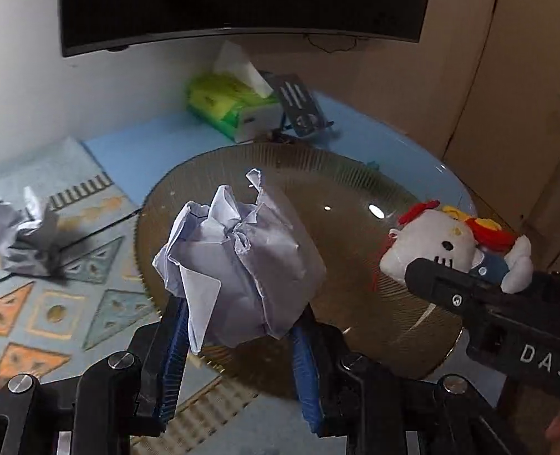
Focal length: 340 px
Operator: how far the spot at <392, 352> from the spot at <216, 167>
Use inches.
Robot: My estimate is 8.7 inches.
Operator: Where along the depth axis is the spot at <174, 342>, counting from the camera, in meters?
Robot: 0.085 meters from the camera.
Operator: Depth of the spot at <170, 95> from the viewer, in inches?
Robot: I'd estimate 19.2 inches.
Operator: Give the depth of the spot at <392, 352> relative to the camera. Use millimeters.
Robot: I'd say 222 millimeters.
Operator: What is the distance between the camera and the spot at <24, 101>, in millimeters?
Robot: 310 millimeters.
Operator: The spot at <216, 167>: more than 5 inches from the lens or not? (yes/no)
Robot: Yes.
